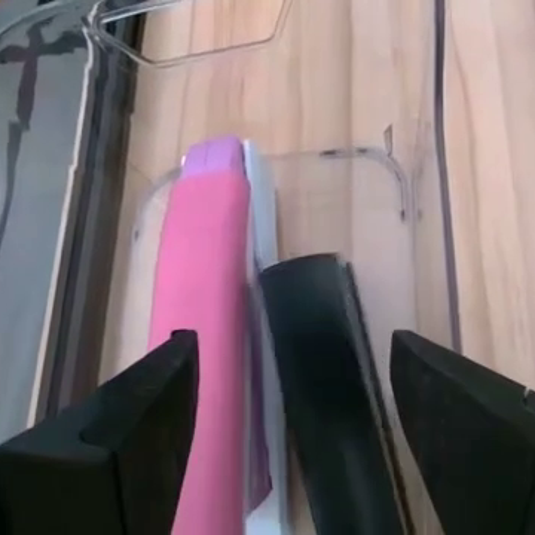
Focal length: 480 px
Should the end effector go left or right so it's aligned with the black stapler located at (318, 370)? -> right
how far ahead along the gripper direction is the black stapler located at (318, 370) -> Approximately 4.0 centimeters.
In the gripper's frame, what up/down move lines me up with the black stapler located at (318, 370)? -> Down: 2.8 centimeters.
